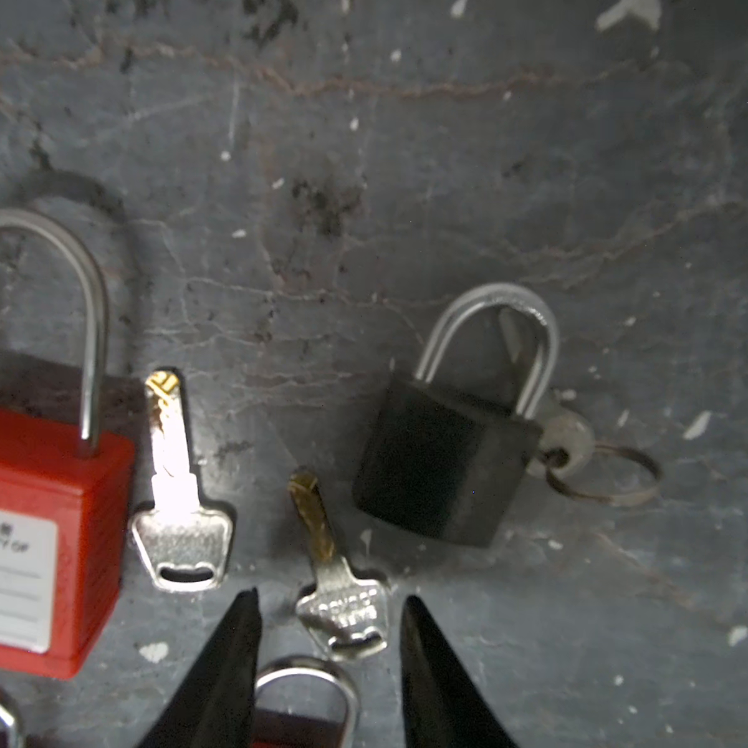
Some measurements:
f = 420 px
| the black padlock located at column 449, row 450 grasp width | 3.2 centimeters |
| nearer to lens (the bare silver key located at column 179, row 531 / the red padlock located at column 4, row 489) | The red padlock |
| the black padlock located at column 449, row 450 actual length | 5.0 centimeters |
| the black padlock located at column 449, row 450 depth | 8.3 centimeters |
